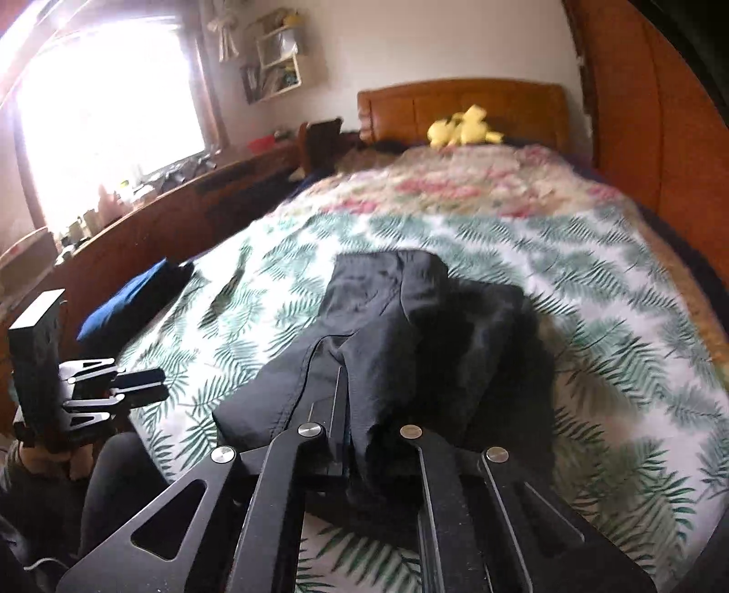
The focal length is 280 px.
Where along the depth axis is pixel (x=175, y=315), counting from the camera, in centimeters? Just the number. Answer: 51.5
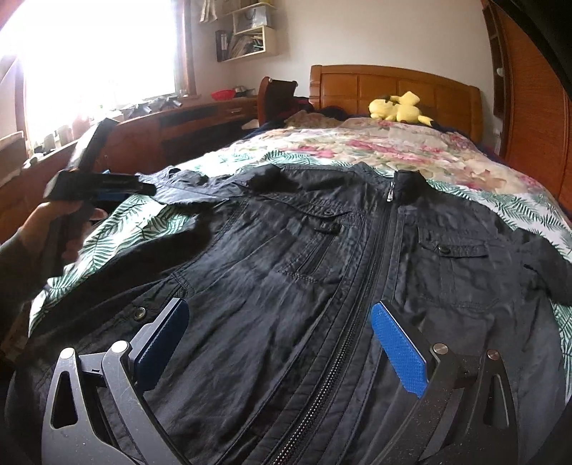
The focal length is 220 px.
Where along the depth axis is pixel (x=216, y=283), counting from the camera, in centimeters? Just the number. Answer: 20.5
